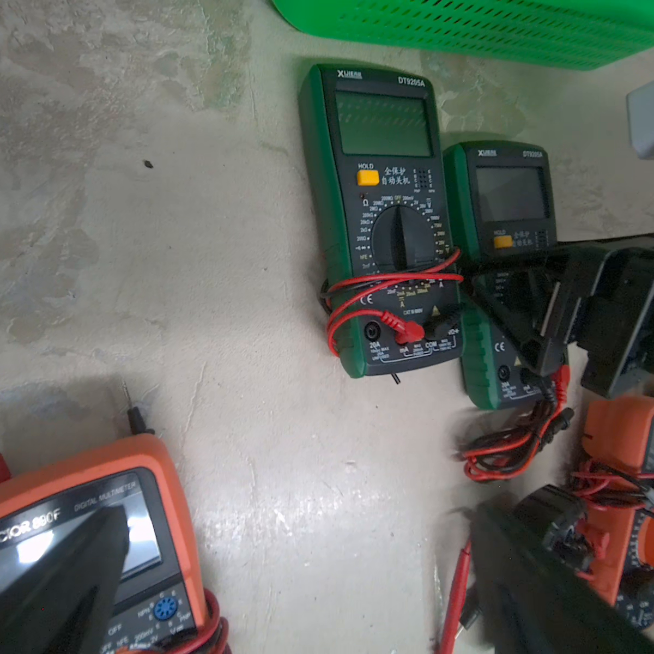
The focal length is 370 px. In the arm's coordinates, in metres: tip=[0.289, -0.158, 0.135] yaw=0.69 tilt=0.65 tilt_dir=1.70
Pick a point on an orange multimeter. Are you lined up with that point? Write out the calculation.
Orange multimeter: pixel (11, 523)
Going straight down, the gripper lands at: (227, 429)
Error right in the picture ≈ -0.085 m
Error up in the picture ≈ -0.017 m
Picture right, in the arm's axes = (cos(yaw), sin(yaw)) = (cos(0.69), sin(0.69)) = (0.771, 0.637)
Picture up, in the arm's axes = (-sin(yaw), cos(yaw)) = (-0.637, 0.771)
Move = error right × picture right + error up × picture up = -0.085 × (0.771, 0.637) + (-0.017) × (-0.637, 0.771) = (-0.055, -0.067) m
New position = tip + move = (0.289, -0.158) + (-0.055, -0.067) = (0.234, -0.225) m
Length of the move = √((-0.055)² + (-0.067)²) = 0.087 m
Lined up (within 0.02 m)? 0.087 ≥ 0.02, so no
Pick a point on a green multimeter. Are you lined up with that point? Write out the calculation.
Green multimeter: pixel (368, 110)
Going straight down, the gripper lands at: (227, 429)
Error right in the picture ≈ 0.073 m
Error up in the picture ≈ 0.170 m
Picture right, in the arm's axes = (cos(yaw), sin(yaw)) = (cos(0.69), sin(0.69)) = (0.771, 0.637)
Picture up, in the arm's axes = (-sin(yaw), cos(yaw)) = (-0.637, 0.771)
Move = error right × picture right + error up × picture up = 0.073 × (0.771, 0.637) + 0.170 × (-0.637, 0.771) = (-0.052, 0.178) m
New position = tip + move = (0.289, -0.158) + (-0.052, 0.178) = (0.237, 0.020) m
Length of the move = √((-0.052)² + 0.178²) = 0.185 m
Lined up (within 0.02 m)? 0.185 ≥ 0.02, so no
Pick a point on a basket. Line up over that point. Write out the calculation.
Basket: pixel (578, 35)
Going straight down, the gripper lands at: (227, 429)
Error right in the picture ≈ 0.216 m
Error up in the picture ≈ 0.234 m
Picture right, in the arm's axes = (cos(yaw), sin(yaw)) = (cos(0.69), sin(0.69)) = (0.771, 0.637)
Picture up, in the arm's axes = (-sin(yaw), cos(yaw)) = (-0.637, 0.771)
Move = error right × picture right + error up × picture up = 0.216 × (0.771, 0.637) + 0.234 × (-0.637, 0.771) = (0.017, 0.318) m
New position = tip + move = (0.289, -0.158) + (0.017, 0.318) = (0.306, 0.160) m
Length of the move = √(0.017² + 0.318²) = 0.318 m
Lined up before the move (within 0.02 m)? 0.318 ≥ 0.02, so no
